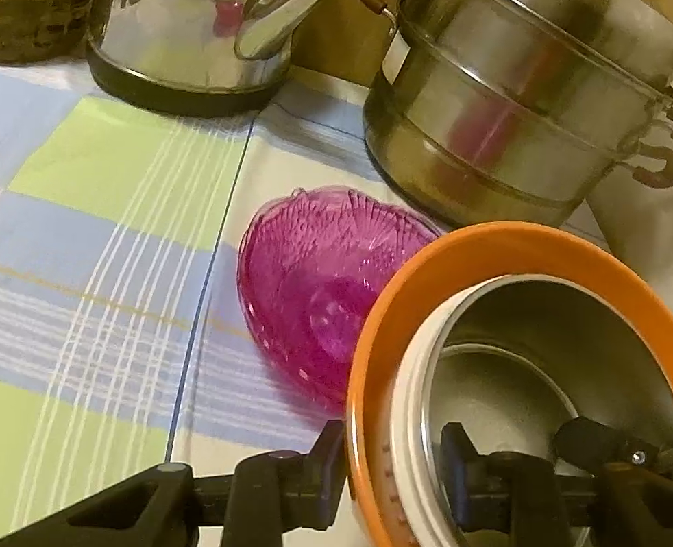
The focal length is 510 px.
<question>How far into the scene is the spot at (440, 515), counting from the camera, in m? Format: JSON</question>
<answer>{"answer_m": 0.104}</answer>
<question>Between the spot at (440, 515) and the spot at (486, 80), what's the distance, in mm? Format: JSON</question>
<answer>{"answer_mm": 362}</answer>
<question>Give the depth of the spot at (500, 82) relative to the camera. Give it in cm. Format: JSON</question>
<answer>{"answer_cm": 37.7}</answer>
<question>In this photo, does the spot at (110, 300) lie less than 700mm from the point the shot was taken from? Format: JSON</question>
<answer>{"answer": true}</answer>
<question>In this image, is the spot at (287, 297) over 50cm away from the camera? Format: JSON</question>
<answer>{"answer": false}</answer>
